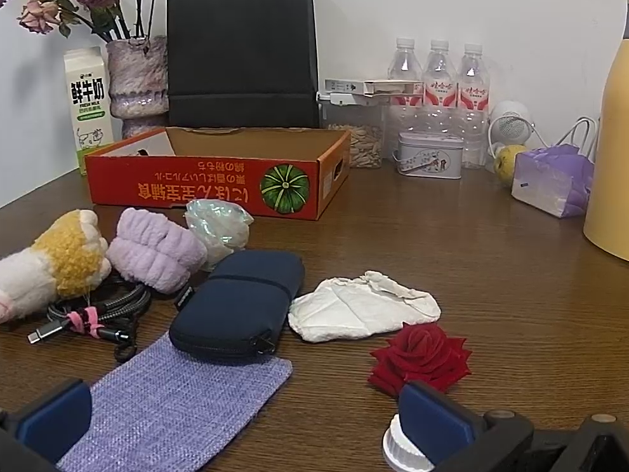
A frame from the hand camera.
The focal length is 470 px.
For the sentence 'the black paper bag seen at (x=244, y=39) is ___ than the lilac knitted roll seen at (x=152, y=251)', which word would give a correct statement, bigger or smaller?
Bigger.

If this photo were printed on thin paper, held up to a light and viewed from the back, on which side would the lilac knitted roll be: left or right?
Right.

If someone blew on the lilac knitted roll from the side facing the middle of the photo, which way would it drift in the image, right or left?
Left.

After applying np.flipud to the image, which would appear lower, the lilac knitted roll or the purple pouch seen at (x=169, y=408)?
The lilac knitted roll.

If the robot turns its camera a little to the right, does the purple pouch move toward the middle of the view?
No.

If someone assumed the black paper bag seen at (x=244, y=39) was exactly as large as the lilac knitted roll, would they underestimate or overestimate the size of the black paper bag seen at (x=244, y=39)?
Underestimate.

